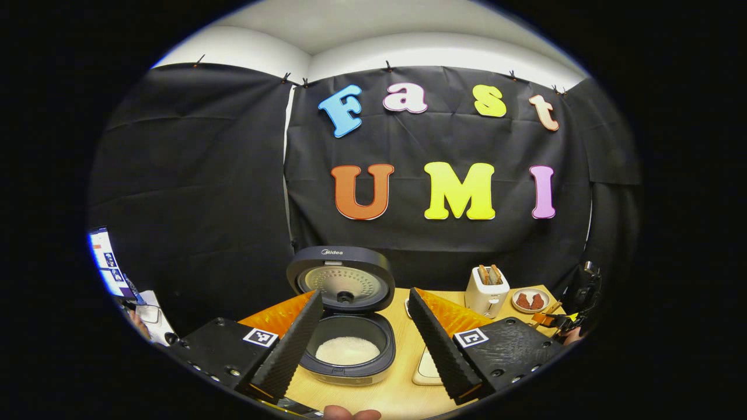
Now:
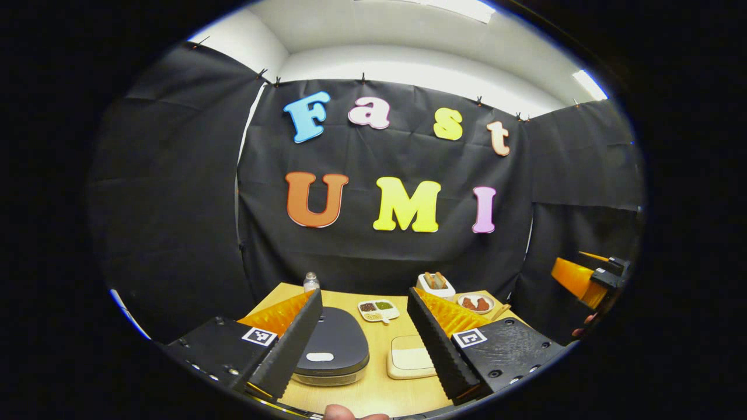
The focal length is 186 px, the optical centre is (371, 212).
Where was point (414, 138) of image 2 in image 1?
[457, 119]
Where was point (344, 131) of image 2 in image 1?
[383, 120]
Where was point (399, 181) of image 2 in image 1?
[448, 165]
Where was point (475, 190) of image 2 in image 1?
[531, 170]
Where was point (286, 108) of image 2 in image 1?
[320, 106]
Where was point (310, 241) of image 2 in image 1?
[360, 235]
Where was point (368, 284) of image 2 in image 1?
[421, 278]
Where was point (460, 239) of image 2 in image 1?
[520, 226]
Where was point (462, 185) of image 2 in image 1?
[517, 165]
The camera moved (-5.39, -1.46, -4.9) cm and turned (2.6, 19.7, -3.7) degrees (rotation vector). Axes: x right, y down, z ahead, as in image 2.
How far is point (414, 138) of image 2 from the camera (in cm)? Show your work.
In image 1: (457, 119)
Lens distortion: too large to triangulate
Depth ≈ 88.4 cm
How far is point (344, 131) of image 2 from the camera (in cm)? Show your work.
In image 1: (383, 120)
Lens distortion: too large to triangulate
Depth ≈ 85.9 cm
